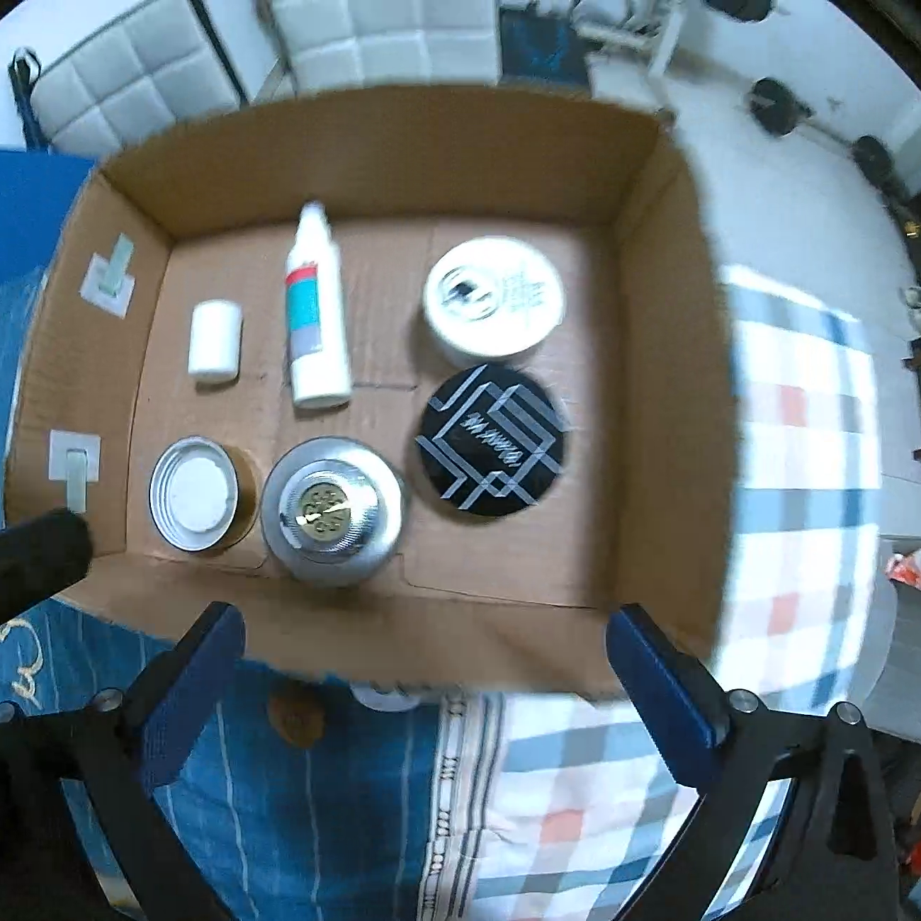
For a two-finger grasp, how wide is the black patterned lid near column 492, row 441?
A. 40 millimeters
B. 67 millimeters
B
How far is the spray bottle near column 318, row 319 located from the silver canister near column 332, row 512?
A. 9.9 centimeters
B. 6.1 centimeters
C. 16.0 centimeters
A
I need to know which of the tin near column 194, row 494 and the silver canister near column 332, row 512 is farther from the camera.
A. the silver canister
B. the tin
B
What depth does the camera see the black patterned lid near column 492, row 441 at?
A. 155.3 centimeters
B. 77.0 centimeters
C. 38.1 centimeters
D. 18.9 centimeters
D
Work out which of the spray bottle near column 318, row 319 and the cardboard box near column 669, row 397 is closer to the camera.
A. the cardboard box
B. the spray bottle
A
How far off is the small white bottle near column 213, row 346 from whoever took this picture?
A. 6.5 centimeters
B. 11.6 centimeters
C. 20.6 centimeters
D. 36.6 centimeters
C
